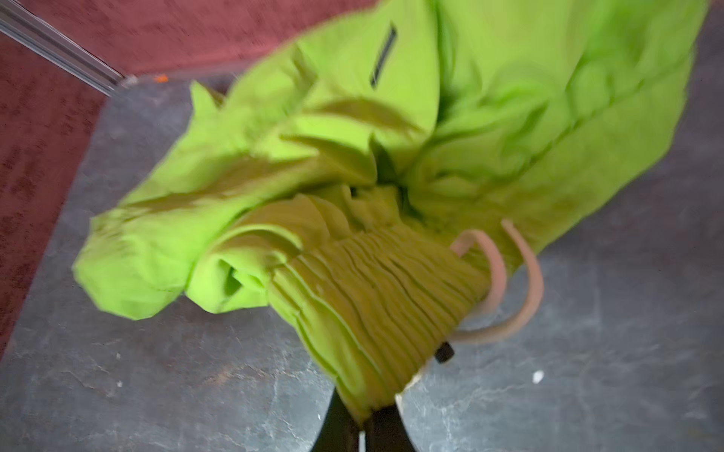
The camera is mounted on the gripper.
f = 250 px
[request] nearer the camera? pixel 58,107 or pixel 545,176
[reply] pixel 545,176
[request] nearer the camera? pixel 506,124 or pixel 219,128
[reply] pixel 506,124
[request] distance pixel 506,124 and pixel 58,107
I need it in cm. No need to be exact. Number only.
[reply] 69
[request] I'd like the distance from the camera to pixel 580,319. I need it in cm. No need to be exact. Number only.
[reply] 18
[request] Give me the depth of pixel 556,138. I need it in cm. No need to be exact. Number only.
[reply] 19
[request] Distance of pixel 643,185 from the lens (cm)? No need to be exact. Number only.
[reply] 18
